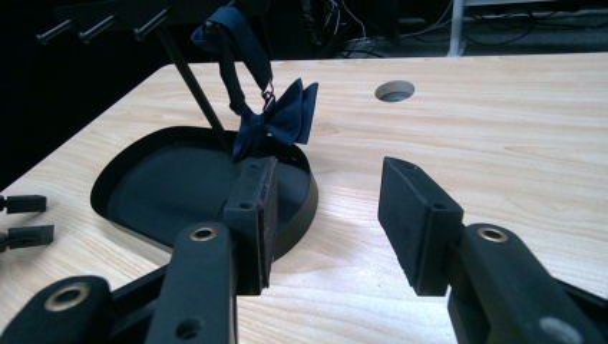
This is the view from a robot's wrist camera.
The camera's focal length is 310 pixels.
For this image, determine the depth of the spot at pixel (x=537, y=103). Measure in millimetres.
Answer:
322 millimetres
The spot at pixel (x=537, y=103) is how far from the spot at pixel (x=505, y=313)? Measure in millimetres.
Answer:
355 millimetres
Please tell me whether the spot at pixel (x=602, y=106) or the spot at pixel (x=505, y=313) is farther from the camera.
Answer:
The spot at pixel (x=602, y=106)
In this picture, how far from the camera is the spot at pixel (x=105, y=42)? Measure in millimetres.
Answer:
1031 millimetres
